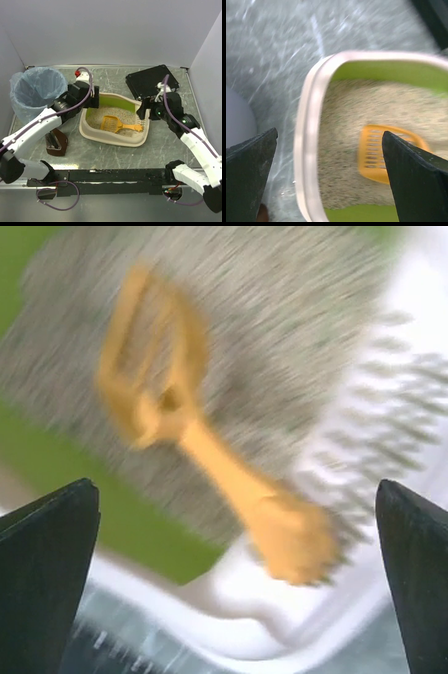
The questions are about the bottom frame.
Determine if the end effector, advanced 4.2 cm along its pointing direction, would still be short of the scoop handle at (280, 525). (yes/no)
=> No.
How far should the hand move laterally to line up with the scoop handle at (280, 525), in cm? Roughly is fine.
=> 2 cm to the right.
